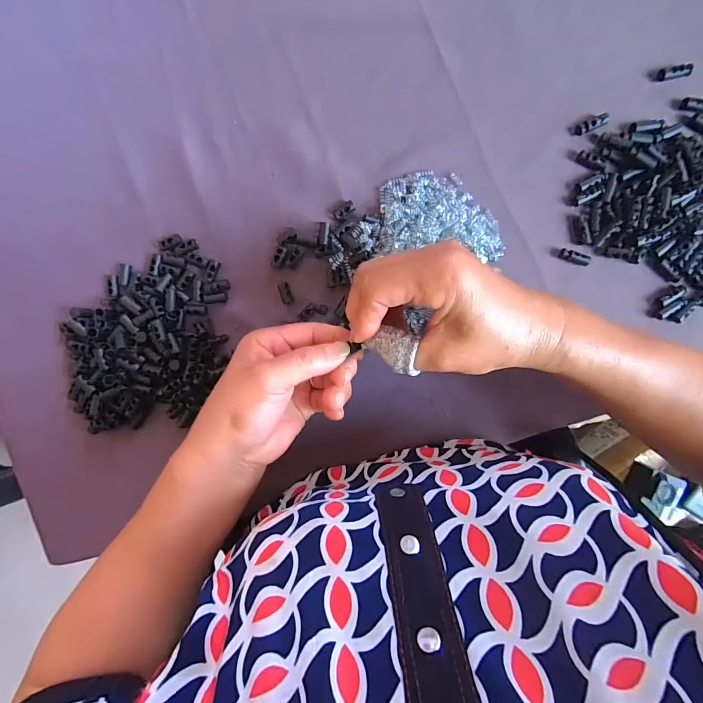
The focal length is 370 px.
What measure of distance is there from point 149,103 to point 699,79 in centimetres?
46.5

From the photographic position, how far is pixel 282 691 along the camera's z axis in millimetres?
158

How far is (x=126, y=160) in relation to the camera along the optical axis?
315 mm

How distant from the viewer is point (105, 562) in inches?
9.81

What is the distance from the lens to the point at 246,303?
0.324m

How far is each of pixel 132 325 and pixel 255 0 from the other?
0.934 feet

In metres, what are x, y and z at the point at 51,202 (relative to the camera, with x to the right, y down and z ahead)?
(-0.257, -0.128, 0.317)

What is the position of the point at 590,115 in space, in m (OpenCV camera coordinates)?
(0.200, -0.197, 0.310)

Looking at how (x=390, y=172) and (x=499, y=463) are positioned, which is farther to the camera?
(x=390, y=172)

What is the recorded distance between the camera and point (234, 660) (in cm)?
17.2

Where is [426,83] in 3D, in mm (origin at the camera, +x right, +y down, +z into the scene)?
(63, -223, 308)

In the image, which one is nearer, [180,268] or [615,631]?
[615,631]

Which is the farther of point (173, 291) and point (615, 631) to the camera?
point (173, 291)

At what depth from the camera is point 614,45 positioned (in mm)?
307

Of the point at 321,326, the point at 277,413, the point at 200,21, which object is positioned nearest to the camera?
the point at 277,413

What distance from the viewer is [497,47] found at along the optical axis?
308mm

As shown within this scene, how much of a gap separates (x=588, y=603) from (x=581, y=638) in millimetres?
15

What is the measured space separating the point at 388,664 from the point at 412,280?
7.08 inches

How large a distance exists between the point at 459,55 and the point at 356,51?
85 mm

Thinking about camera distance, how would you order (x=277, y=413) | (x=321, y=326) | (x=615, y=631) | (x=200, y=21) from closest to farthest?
1. (x=615, y=631)
2. (x=277, y=413)
3. (x=321, y=326)
4. (x=200, y=21)

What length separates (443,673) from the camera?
0.156m

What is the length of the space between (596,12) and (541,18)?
0.046m

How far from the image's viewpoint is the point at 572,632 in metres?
0.159
